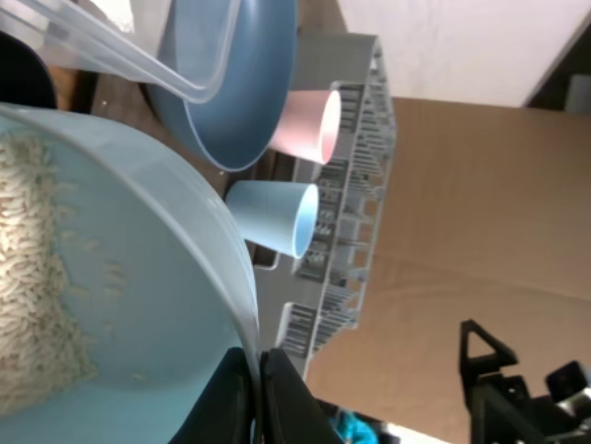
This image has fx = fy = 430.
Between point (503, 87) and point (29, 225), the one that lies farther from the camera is point (503, 87).
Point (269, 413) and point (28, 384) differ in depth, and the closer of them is point (269, 413).
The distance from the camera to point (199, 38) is 18.9 cm.
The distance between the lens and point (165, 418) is 13.1 cm.
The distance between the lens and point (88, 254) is 12.6 cm.
